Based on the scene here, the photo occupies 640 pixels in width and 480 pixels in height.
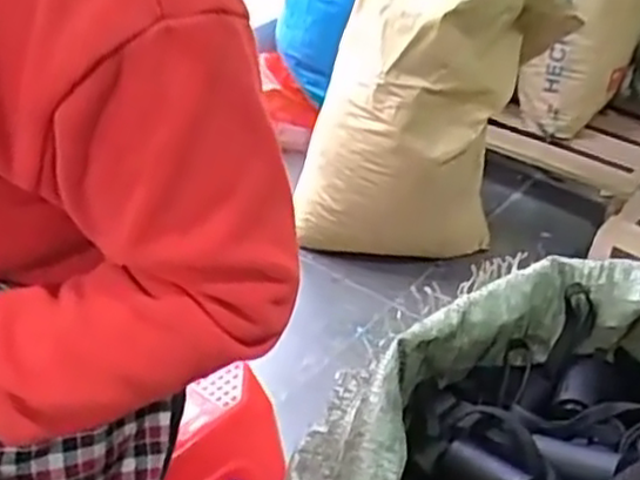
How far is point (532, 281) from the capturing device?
1.927 ft

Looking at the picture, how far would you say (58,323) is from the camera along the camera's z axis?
0.42 meters

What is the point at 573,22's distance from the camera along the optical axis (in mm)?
1463

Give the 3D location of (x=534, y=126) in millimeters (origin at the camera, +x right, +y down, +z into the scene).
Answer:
(510, -266, 1892)

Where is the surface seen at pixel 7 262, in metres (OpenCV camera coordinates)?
(-0.170, 0.013, 0.438)

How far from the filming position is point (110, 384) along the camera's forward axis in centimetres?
42.4

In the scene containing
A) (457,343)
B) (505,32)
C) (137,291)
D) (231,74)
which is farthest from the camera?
(505,32)

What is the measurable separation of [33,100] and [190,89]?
0.07 meters

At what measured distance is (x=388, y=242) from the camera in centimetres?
166.1

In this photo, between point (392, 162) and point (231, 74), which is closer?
point (231, 74)

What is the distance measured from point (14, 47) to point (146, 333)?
0.15 m

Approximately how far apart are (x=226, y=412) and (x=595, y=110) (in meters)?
1.44

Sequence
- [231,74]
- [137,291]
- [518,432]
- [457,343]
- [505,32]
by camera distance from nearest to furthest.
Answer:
[231,74] → [137,291] → [518,432] → [457,343] → [505,32]

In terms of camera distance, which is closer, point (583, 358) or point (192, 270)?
point (192, 270)

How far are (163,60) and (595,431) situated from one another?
36.0 cm

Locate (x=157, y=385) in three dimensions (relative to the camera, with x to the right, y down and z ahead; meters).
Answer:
(-0.089, 0.081, 0.431)

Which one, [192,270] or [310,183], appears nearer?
[192,270]

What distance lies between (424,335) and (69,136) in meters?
0.28

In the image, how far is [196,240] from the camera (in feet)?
1.32

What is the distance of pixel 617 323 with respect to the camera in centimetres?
58.7

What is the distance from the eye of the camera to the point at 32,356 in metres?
0.41

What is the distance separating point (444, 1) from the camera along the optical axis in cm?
131.4

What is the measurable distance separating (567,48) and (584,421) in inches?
54.48
